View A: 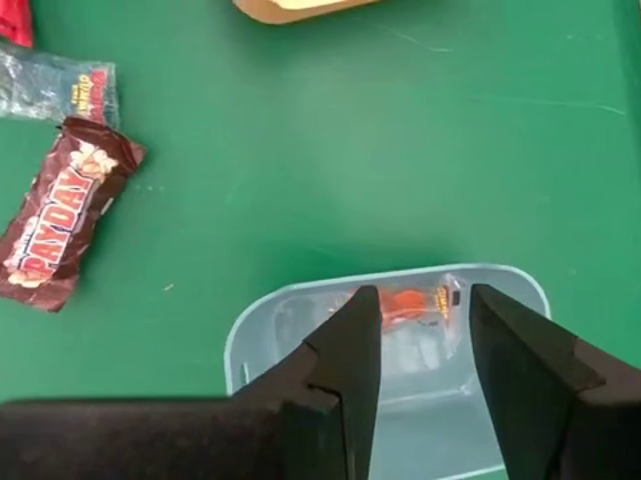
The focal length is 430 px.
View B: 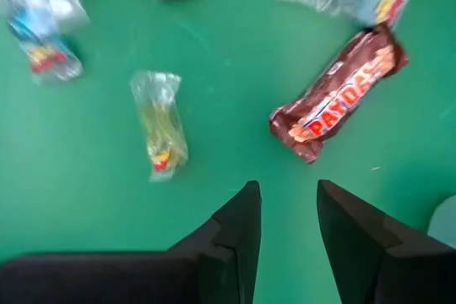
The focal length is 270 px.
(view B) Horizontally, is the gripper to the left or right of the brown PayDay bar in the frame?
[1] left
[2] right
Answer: 1
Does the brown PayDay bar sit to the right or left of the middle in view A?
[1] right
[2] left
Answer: 2
